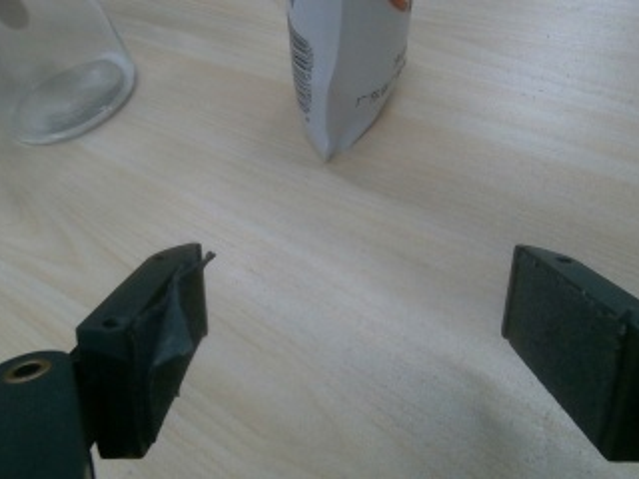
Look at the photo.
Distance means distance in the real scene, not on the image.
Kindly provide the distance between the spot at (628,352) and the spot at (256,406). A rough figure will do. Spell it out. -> One hundred three millimetres.
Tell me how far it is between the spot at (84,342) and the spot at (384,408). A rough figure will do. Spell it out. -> Ninety-three millimetres.
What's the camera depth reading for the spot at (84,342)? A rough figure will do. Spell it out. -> Sixty-three millimetres.
